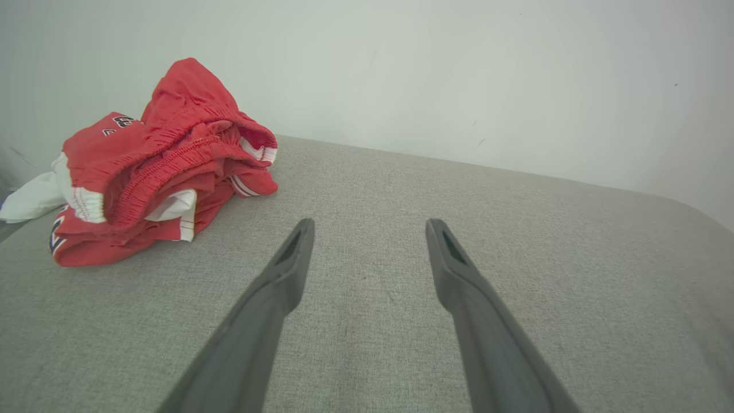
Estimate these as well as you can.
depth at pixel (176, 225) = 9 inches
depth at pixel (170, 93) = 8 inches
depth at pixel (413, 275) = 9 inches
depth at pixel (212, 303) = 8 inches
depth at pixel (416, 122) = 22 inches
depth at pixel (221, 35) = 19 inches
